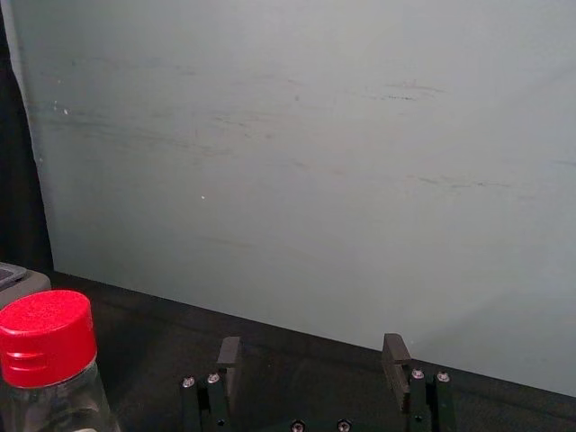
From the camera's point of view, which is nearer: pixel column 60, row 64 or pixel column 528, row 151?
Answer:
Pixel column 528, row 151
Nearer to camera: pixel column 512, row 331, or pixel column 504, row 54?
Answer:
Pixel column 504, row 54
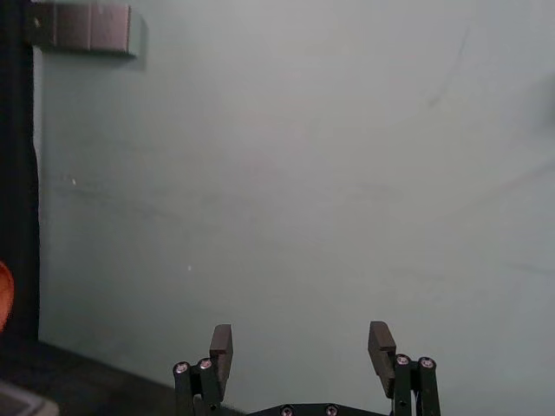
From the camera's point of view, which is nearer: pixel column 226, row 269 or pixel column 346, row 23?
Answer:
Pixel column 346, row 23
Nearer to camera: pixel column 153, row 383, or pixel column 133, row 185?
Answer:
Pixel column 153, row 383
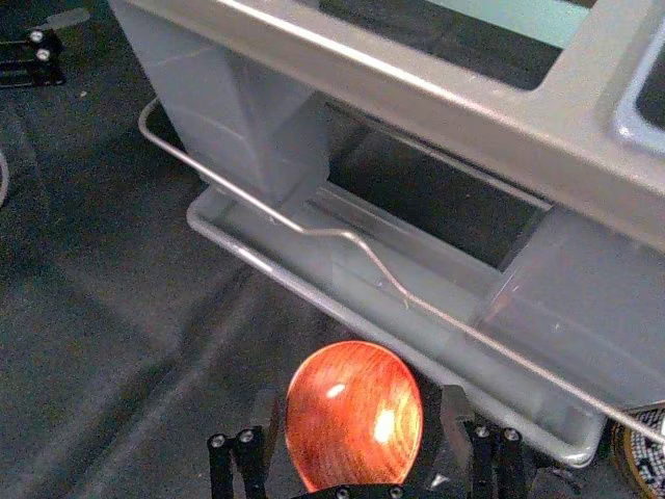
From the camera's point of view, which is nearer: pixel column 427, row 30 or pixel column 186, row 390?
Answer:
Pixel column 186, row 390
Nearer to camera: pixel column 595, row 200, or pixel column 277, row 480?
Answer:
Pixel column 595, row 200
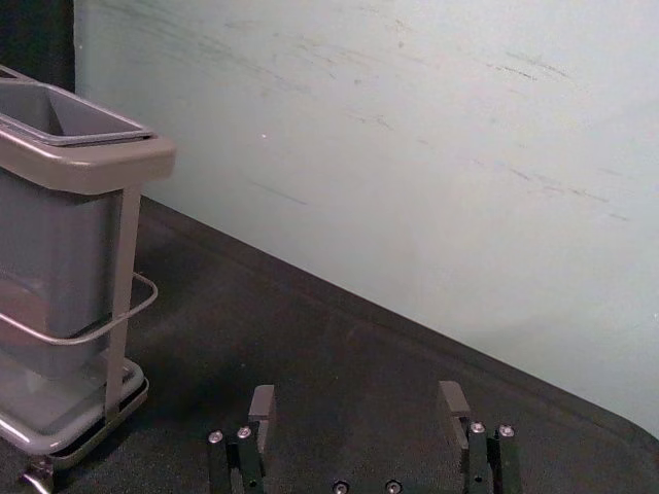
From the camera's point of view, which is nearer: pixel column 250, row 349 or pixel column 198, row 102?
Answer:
Pixel column 250, row 349
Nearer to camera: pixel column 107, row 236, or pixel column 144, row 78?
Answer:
Pixel column 107, row 236
